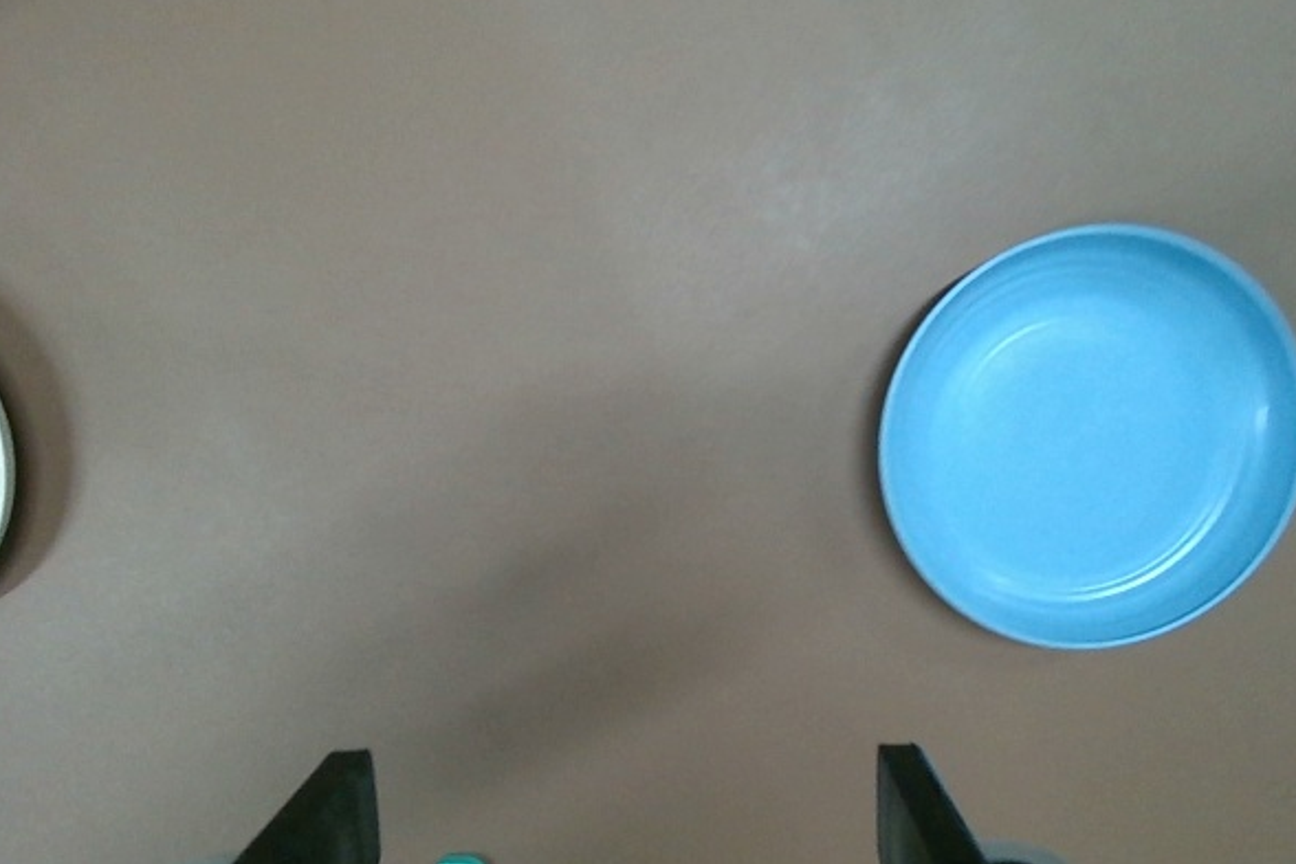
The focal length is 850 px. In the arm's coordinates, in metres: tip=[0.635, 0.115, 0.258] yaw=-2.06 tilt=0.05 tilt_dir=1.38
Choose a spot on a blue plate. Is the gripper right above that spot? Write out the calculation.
Blue plate: at (1101, 436)
Spot straight below the gripper: (681, 501)
Offset right in the image ≈ 0.205 m
Offset up in the image ≈ 0.032 m
Image right, in the arm's axes = (cos(yaw), sin(yaw)) = (cos(-2.06), sin(-2.06)) = (-0.470, -0.883)
Image up, in the arm's axes = (-sin(yaw), cos(yaw)) = (0.883, -0.470)
Move = offset right × image right + offset up × image up = 0.205 × (-0.470, -0.883) + 0.032 × (0.883, -0.470) = (-0.068, -0.196) m
Target = tip + move = (0.635, 0.115) + (-0.068, -0.196) = (0.567, -0.081) m
Length of the move = √((-0.068)² + (-0.196)²) = 0.207 m
Lined up (within 0.02 m)? 0.207 ≥ 0.02, so no
